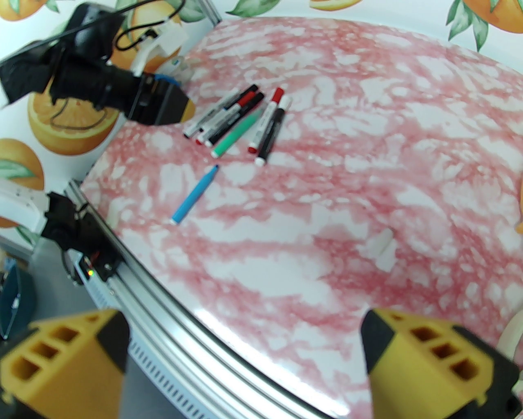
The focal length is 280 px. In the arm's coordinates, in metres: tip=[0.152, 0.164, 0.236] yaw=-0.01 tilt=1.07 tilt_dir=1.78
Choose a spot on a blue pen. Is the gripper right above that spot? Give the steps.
Blue pen: at (191, 199)
Where the gripper would land: (327, 337)
Offset right in the image ~ -0.187 m
Offset up in the image ~ 0.223 m
Image right, in the arm's axes = (cos(yaw), sin(yaw)) = (cos(-0.01), sin(-0.01)) = (1.000, -0.010)
Image up, in the arm's axes = (-sin(yaw), cos(yaw)) = (0.010, 1.000)
Move = offset right * image right + offset up * image up = -0.187 * (1.000, -0.010) + 0.223 * (0.010, 1.000) = (-0.185, 0.225) m
Target = tip + move = (0.152, 0.164) + (-0.185, 0.225) = (-0.033, 0.389) m
Length of the move = sqrt((-0.185)**2 + 0.225**2) = 0.291 m
Lined up (within 0.02 m)? 0.291 >= 0.02, so no
